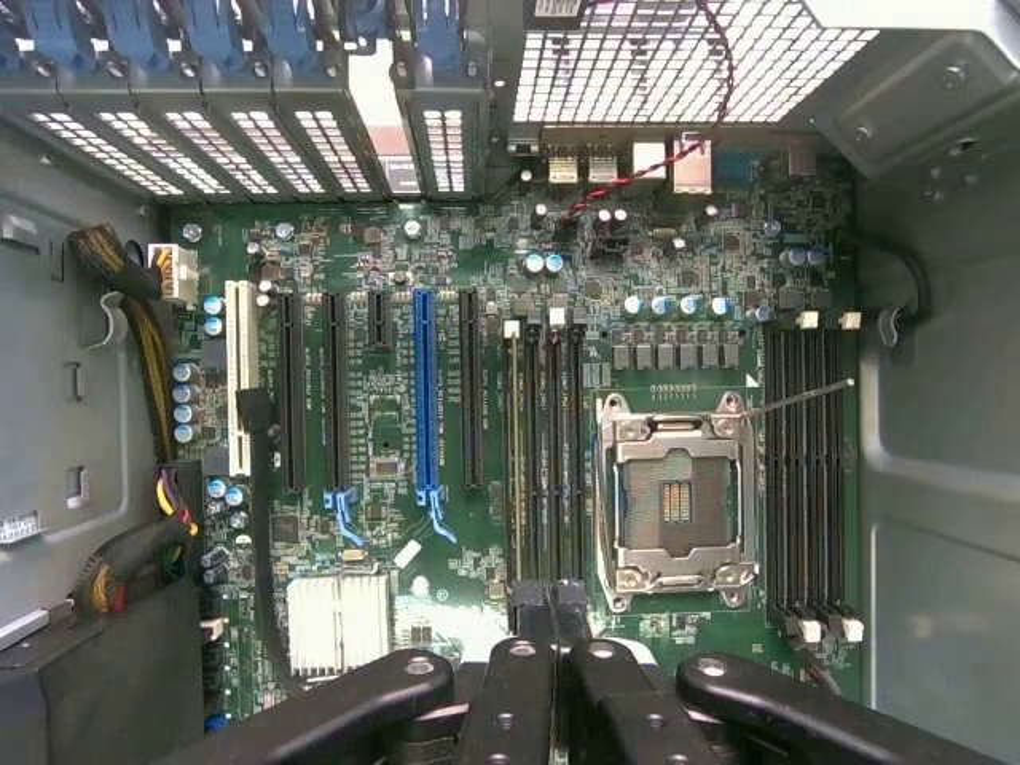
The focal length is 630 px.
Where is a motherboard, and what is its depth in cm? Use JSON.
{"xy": [518, 383], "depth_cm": 29.1}
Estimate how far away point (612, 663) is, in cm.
10.3
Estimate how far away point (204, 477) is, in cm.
28.4
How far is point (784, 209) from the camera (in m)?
0.300
